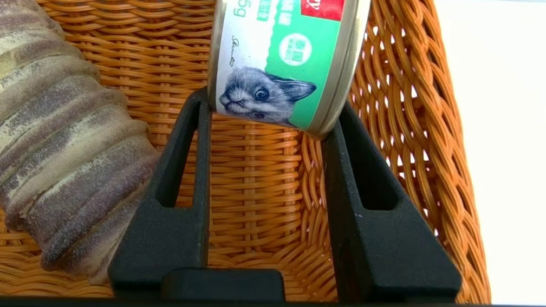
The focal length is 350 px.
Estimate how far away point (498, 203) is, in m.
0.222
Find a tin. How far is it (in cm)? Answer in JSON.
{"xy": [288, 25], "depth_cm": 9.9}
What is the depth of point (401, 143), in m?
0.139
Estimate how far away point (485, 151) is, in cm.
23.3
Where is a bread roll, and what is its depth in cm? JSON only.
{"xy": [23, 128], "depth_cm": 14.3}
